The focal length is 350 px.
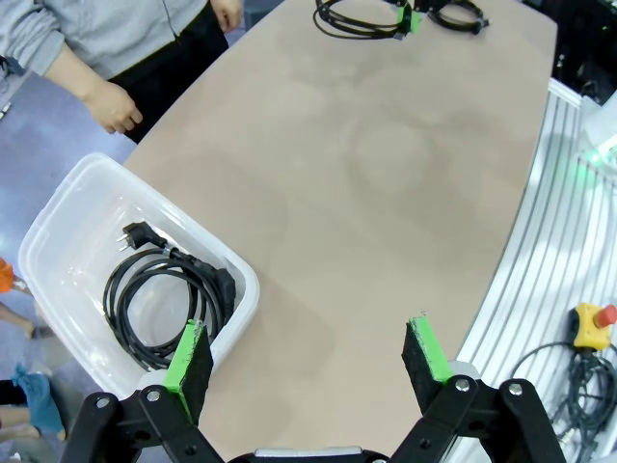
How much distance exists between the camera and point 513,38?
1.951 feet

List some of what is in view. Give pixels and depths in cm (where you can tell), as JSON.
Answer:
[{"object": "emergency stop button", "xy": [593, 323], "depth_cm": 46.9}, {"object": "clear plastic bin", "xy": [58, 242]}, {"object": "held coil", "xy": [350, 22]}]

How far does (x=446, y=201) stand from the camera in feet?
1.57

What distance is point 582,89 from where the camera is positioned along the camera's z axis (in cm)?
158.5

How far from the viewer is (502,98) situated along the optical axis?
0.54 meters

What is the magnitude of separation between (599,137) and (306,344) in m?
0.83

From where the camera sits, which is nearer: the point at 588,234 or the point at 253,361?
the point at 253,361

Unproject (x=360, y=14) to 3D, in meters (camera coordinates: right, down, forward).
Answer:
(0.111, -0.472, 0.631)

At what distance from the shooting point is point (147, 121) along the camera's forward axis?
29.29 inches

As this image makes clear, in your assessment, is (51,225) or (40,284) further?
(51,225)

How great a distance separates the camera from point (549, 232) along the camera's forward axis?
594 mm

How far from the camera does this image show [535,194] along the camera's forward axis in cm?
62.4

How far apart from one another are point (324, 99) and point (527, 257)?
18.88 inches

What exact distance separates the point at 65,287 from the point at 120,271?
105 millimetres

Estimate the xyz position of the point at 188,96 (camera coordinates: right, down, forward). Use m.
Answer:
(-0.219, -0.259, 0.582)

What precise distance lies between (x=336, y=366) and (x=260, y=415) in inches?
4.55

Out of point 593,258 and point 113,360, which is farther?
point 593,258

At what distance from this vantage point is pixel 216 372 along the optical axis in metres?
0.42
